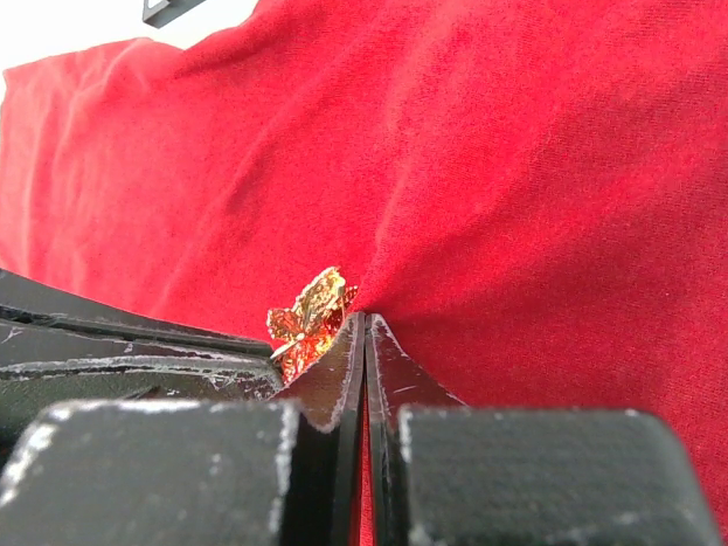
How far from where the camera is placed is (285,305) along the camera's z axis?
0.589 ft

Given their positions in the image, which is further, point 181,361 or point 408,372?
point 181,361

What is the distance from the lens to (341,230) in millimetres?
167

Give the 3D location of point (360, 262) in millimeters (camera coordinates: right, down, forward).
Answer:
(-1, -4, 160)

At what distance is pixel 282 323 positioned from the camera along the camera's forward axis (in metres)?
0.147

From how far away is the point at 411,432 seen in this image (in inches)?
1.33

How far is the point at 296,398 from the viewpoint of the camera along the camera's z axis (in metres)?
0.081

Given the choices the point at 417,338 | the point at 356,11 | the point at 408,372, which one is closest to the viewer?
the point at 408,372

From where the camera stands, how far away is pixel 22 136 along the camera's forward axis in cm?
37.4

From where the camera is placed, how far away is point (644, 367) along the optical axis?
10.5 centimetres

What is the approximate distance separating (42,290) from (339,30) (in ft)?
0.440

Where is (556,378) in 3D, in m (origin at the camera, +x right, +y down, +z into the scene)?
(0.050, 0.027, 0.117)

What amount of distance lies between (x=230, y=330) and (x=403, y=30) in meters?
0.136

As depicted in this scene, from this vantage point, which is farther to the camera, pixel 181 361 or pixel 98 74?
pixel 98 74

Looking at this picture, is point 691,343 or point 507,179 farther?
point 507,179

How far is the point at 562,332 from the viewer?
0.117 metres

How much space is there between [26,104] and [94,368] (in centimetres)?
37.8

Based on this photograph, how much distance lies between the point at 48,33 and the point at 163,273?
0.270 metres

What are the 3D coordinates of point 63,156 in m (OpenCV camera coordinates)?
(-0.211, -0.082, 0.320)

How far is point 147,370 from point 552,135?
0.123 meters

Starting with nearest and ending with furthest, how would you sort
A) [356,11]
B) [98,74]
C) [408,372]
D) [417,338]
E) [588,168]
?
[408,372]
[588,168]
[417,338]
[356,11]
[98,74]

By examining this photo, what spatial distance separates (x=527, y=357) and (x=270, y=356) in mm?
75

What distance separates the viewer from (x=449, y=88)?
14.1cm
